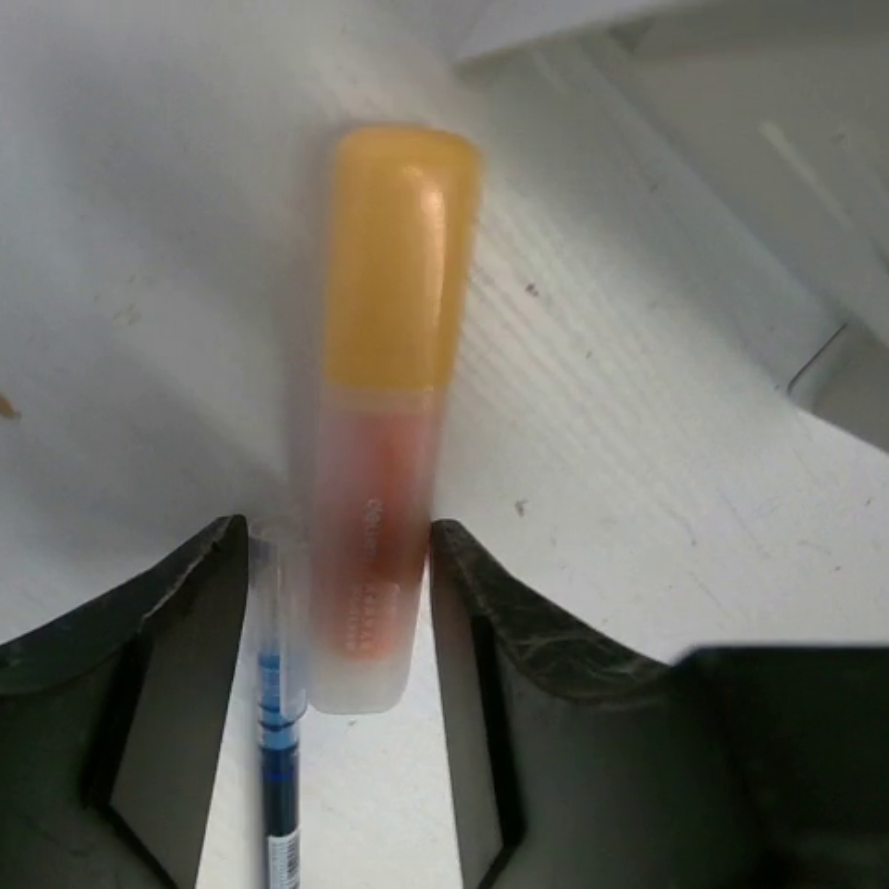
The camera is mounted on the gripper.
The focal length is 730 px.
**Jaw opening for the orange-capped tube located at (406, 180)? Use mm. Roughly is fine. Answer in JSON.**
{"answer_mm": 23}

**The blue pen located at (275, 565) or the orange-capped tube located at (406, 180): which one is nearer the camera? Answer in JSON.**
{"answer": "orange-capped tube"}

**how far is it the blue pen located at (275, 565) to the orange-capped tube located at (406, 180)
Use mm. Roughly is fine. Answer in JSON.**
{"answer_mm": 83}

